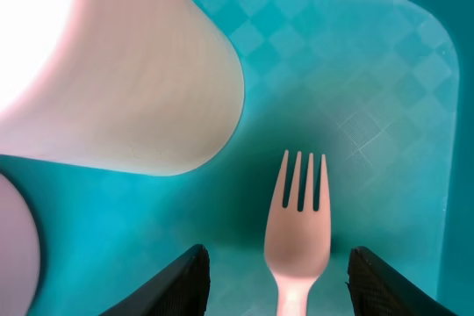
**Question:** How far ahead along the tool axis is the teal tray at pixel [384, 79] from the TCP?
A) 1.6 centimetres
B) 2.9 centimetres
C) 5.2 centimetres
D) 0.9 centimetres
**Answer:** C

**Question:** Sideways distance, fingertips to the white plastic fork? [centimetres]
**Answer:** 0.8 centimetres to the right

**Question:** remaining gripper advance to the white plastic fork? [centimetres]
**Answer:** 1.6 centimetres

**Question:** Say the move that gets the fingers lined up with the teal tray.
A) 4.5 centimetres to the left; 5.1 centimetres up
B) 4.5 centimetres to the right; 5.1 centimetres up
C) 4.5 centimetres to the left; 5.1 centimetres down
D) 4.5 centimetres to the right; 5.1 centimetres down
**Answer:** B

